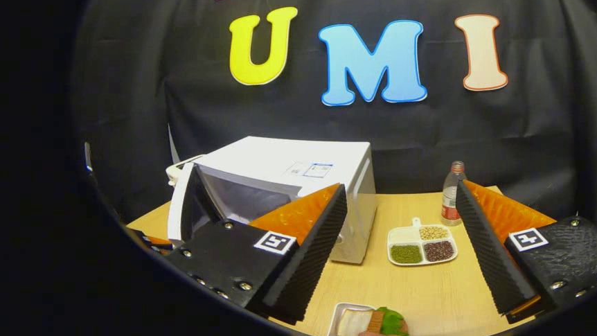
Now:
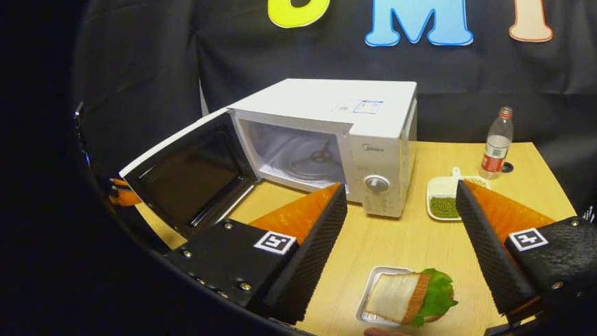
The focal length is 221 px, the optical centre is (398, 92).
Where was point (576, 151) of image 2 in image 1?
[544, 187]
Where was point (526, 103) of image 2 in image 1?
[485, 150]
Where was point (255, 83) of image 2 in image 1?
[220, 137]
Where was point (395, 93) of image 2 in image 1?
[345, 155]
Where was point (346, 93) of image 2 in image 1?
[300, 154]
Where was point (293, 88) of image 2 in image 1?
[253, 147]
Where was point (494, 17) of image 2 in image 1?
[447, 69]
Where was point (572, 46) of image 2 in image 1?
[529, 88]
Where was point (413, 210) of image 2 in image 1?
[375, 257]
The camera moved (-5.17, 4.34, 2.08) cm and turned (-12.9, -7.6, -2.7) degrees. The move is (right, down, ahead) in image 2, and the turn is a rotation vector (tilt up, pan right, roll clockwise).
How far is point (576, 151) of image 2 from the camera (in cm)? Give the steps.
Match in image 1: (544, 187)
Lens distortion: too large to triangulate
Depth ~ 63.2 cm
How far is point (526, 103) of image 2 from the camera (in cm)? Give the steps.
Match in image 1: (485, 150)
Lens distortion: too large to triangulate
Depth ~ 67.9 cm
